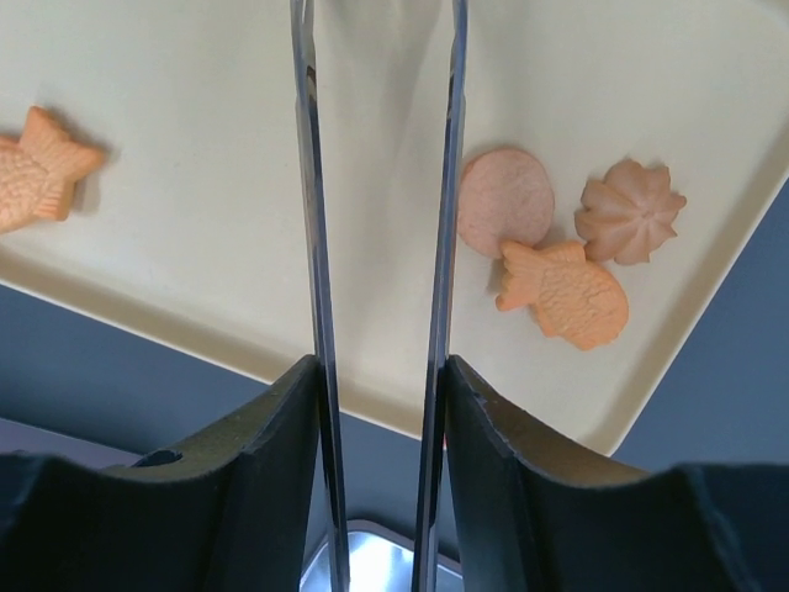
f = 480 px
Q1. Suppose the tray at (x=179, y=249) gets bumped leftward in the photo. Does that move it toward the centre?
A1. No.

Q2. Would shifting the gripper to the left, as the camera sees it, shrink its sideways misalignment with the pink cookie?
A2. No.

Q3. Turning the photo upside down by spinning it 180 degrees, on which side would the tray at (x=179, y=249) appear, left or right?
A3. Right.

